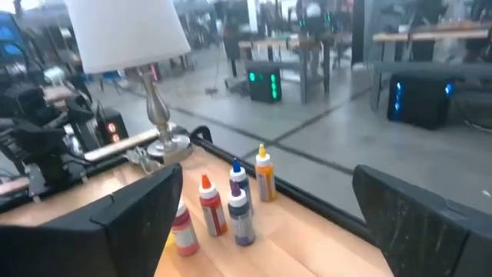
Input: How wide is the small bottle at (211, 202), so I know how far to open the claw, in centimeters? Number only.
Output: 3.2
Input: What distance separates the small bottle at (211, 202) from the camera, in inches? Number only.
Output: 16.1
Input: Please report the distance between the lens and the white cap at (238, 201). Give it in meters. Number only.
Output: 0.377
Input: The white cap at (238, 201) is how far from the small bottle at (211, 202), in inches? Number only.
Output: 2.2
